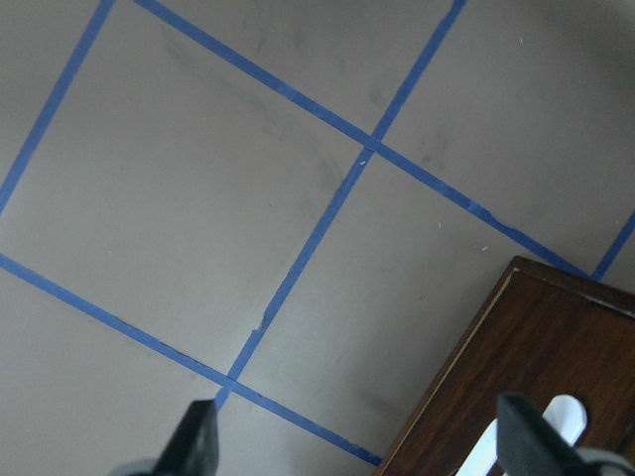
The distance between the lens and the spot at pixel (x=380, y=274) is 40.6 centimetres.
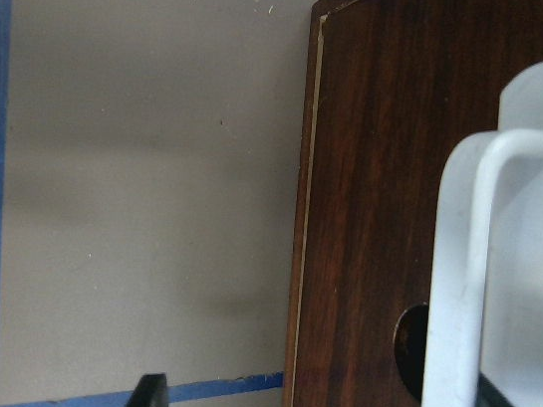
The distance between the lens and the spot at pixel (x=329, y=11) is 26.1 centimetres.
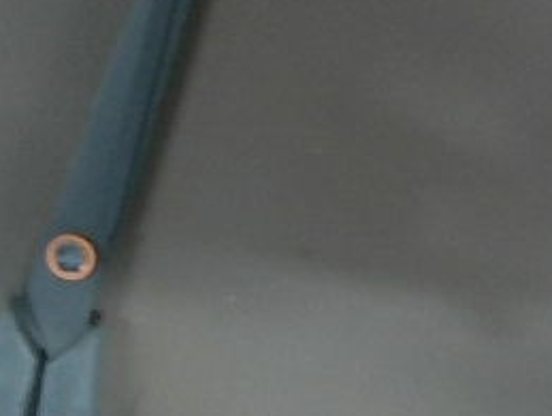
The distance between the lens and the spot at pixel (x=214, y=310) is 22.4 centimetres.
